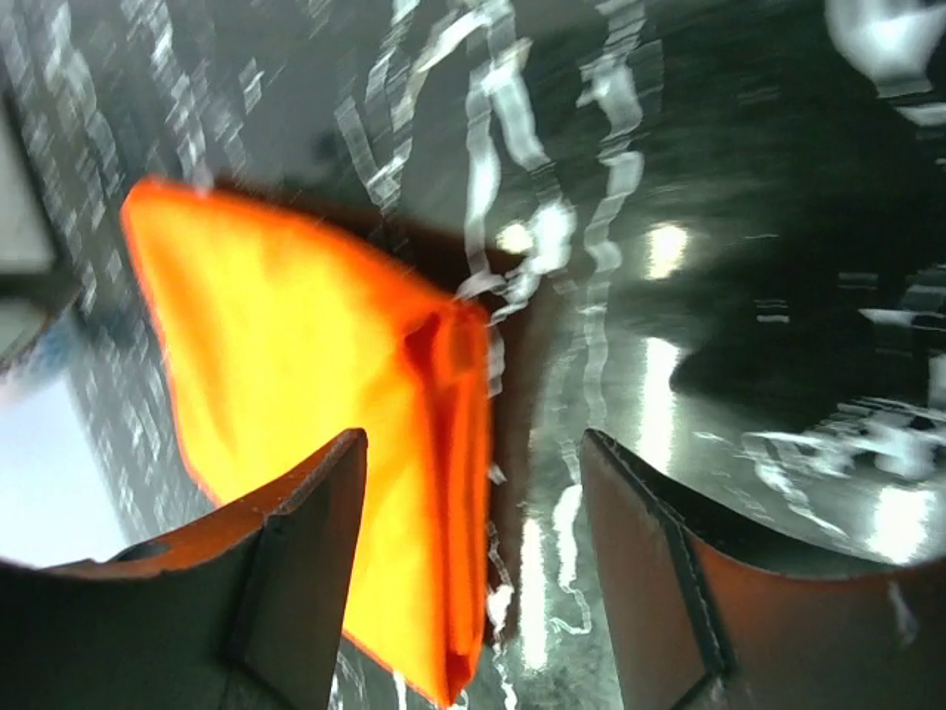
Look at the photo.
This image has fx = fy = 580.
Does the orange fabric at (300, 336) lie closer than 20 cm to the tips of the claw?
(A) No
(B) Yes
B
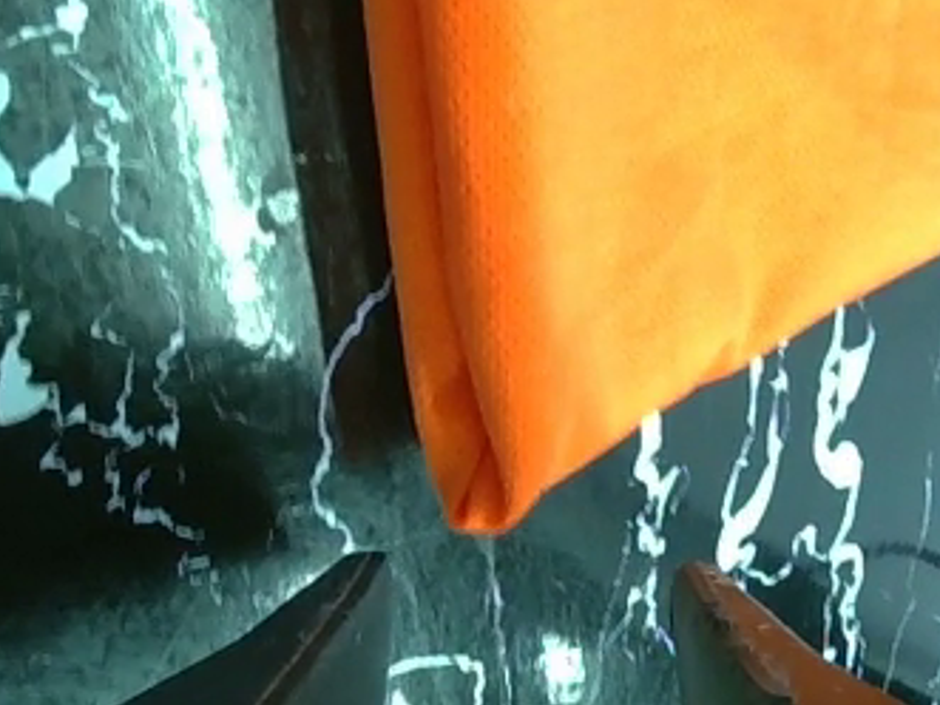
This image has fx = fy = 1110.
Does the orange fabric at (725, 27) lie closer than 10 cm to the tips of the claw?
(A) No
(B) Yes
B
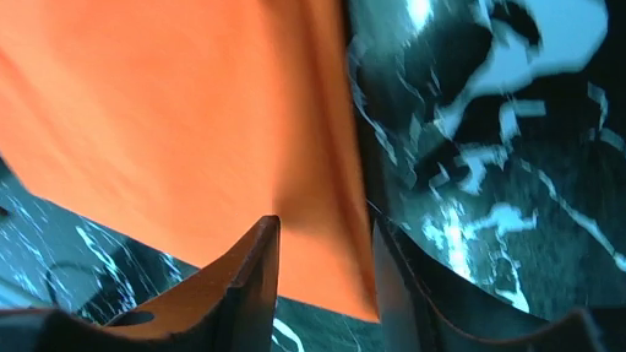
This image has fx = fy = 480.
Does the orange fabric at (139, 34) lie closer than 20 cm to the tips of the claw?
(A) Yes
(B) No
A
